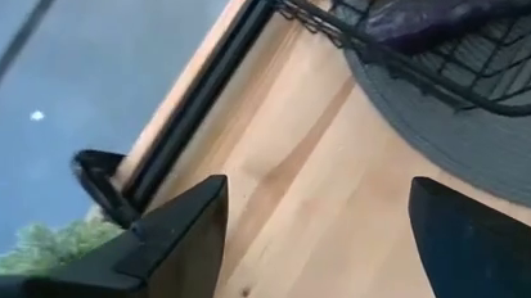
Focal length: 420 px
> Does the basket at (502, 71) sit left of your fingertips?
no
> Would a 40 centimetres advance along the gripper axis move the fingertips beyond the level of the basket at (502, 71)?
yes
